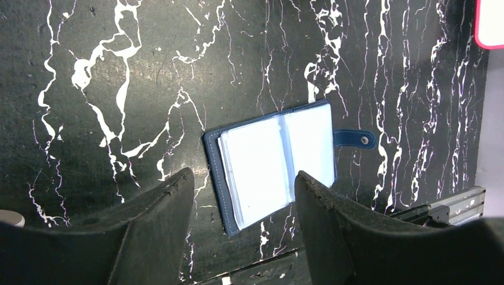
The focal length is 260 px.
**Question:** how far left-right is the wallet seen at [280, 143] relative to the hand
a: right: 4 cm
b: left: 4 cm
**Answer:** a

